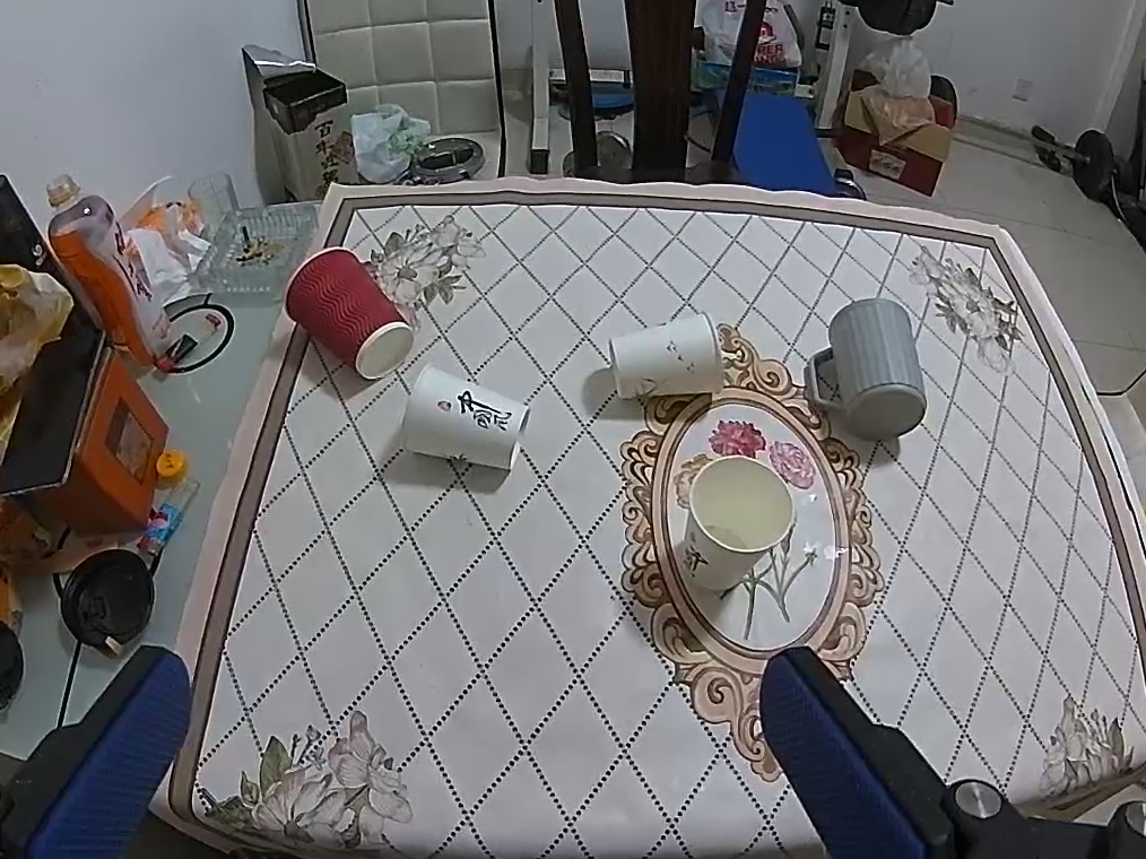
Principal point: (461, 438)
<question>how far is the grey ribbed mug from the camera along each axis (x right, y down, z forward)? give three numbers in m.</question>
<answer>0.331, -0.058, 0.505</answer>
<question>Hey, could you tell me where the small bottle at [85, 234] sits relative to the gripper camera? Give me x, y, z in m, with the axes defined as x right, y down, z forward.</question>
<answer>-0.352, -0.195, 0.544</answer>
